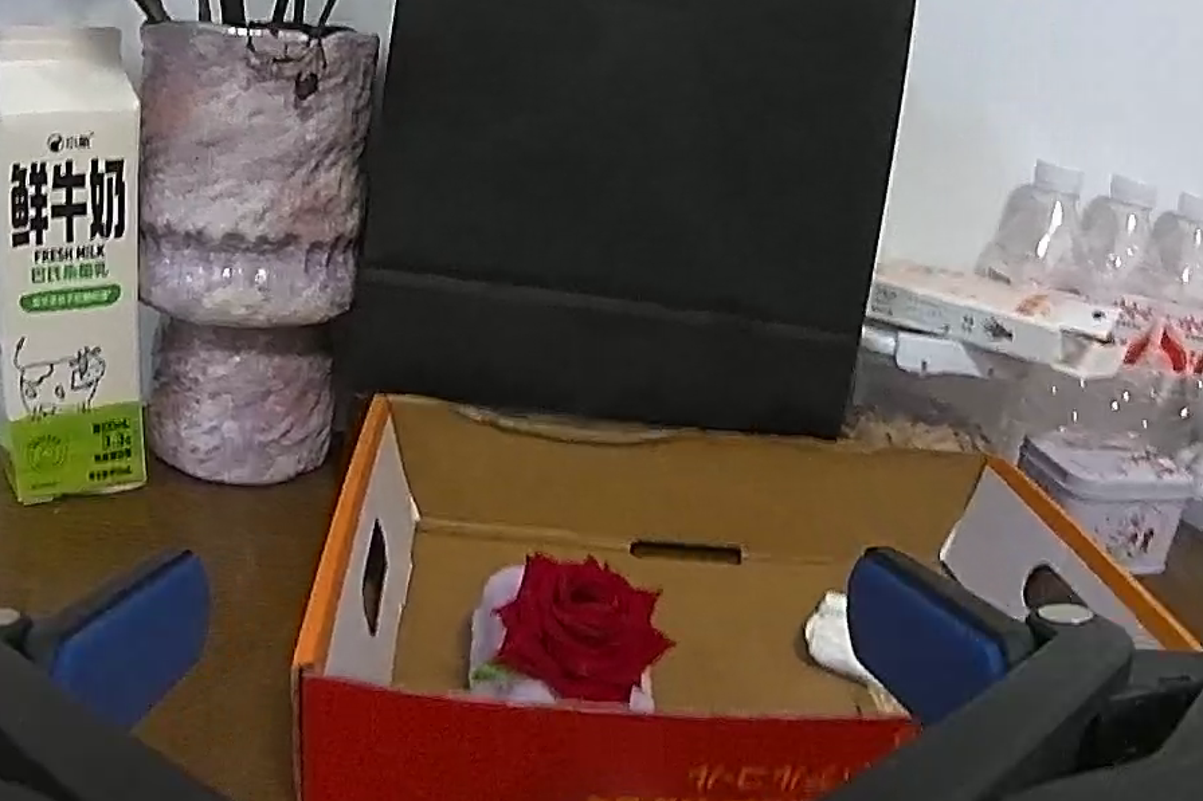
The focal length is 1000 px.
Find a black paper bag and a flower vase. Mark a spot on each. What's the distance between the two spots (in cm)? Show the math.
Black paper bag: pixel (635, 126), depth ~ 46.7 cm
Flower vase: pixel (254, 120), depth ~ 44.8 cm
Offset in the image plane ~ 17.8 cm
Depth offset = 46.7 - 44.8 = 1.9 cm
Distance = sqrt(offset in the image plane**2 + depth offset**2) = sqrt(17.8**2 + 1.9**2) = 17.9 cm
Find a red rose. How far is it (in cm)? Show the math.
Pixel: (583, 635)
Edges: (517, 594), (648, 667)
Size in the image = sqrt((648 - 517)**2 + (667 - 594)**2) = 150 px
Physical size ~ 4.9 cm
Depth = focal length * physical size / size in the image = 1000 * 4.9 / 150 = 32.7 cm
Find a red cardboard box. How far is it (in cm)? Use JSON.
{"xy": [739, 526], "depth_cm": 49.5}
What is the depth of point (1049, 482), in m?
0.515
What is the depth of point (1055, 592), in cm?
40.2
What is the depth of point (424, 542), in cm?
47.7
